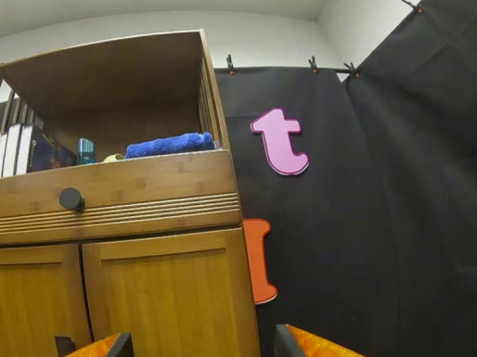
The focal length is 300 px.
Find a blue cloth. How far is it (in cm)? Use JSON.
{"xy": [190, 141], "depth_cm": 59.0}
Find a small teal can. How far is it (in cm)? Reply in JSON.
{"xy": [87, 150], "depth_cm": 90.5}
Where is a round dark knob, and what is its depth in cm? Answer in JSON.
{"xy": [70, 197], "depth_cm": 50.0}
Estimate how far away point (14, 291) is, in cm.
48.1
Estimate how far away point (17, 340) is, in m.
0.461
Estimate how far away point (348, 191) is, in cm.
95.4
